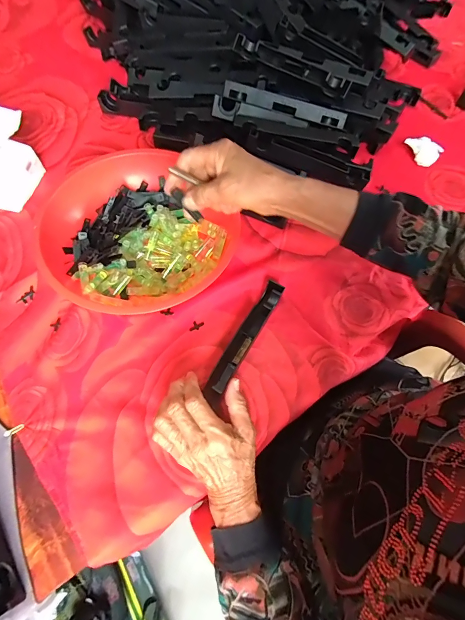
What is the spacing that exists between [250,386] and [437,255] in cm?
25.2

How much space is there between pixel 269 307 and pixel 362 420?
6.75 inches

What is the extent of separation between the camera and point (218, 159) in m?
0.337

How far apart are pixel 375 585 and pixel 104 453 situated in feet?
0.940

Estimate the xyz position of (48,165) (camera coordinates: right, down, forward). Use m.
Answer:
(-0.303, -0.238, 0.551)

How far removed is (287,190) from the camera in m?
0.333

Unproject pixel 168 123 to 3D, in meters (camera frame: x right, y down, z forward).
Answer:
(-0.109, -0.316, 0.566)

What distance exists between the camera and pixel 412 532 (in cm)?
22.3

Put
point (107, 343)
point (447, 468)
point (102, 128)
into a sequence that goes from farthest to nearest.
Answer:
point (102, 128)
point (107, 343)
point (447, 468)

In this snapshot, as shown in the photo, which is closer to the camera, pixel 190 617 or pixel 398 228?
pixel 398 228

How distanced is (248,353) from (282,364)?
0.149 feet

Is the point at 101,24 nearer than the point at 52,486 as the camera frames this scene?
No

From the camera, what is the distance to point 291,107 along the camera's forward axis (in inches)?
20.70

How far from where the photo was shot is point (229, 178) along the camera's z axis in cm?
33.2

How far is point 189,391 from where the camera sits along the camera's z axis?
33.1 centimetres

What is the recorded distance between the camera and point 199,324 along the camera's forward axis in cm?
44.7

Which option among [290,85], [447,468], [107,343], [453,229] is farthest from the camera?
[290,85]

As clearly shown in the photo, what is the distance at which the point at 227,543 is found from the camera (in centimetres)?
32.6

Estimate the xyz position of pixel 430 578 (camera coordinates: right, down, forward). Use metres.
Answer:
(0.116, 0.157, 0.195)

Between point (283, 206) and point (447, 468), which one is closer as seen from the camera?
point (447, 468)

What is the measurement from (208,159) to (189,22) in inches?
17.50

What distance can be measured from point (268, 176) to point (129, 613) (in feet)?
2.734

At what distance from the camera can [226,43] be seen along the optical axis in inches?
23.39
